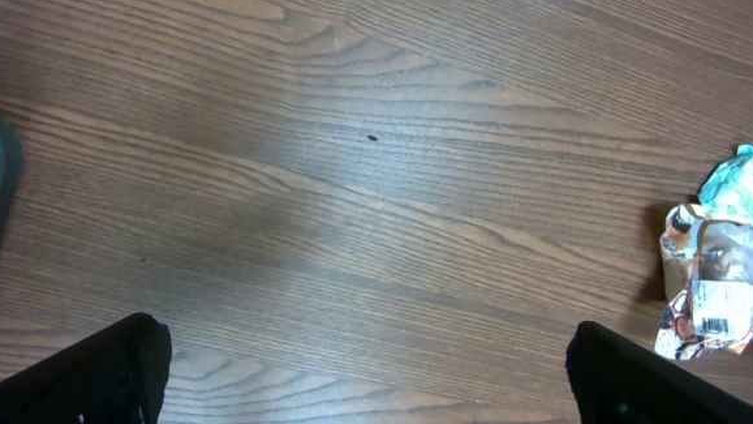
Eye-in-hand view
How far off is the white label at [723, 300] from the hand's fingertips? Report lengths in centimetres. Format: JSON
=> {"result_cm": 40.7}
